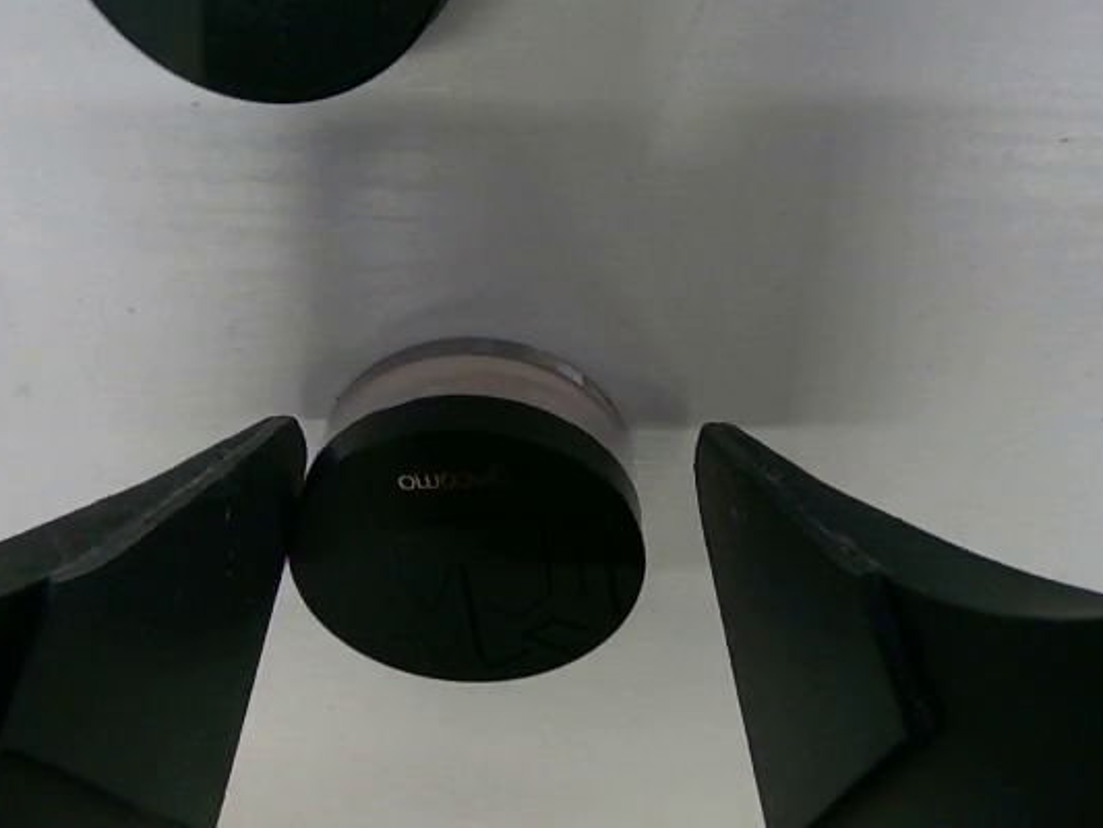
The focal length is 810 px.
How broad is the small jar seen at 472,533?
About 0.057 metres.

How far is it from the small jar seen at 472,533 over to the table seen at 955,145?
Best guess: 0.099 metres.

